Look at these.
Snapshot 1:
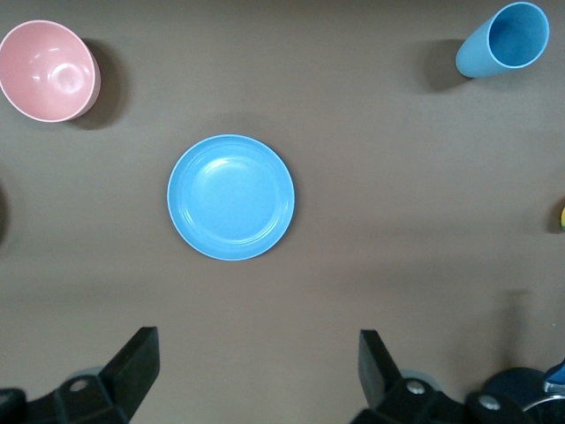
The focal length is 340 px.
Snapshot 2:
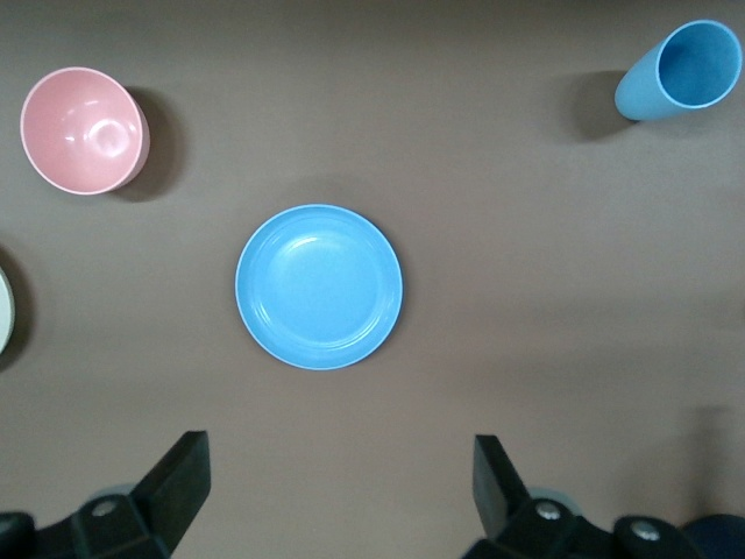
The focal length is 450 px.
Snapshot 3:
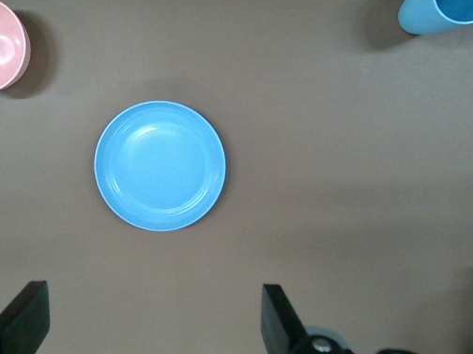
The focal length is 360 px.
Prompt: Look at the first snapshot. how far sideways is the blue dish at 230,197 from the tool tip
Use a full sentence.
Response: The horizontal offset in the image from the tool tip to the blue dish at 230,197 is 7.2 cm left.

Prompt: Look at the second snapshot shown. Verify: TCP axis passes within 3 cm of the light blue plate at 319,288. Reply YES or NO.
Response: NO

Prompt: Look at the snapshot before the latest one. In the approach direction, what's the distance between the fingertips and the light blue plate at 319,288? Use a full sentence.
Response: Measured along the approach axis, the fingertips are short of the light blue plate at 319,288 by 39.1 cm.

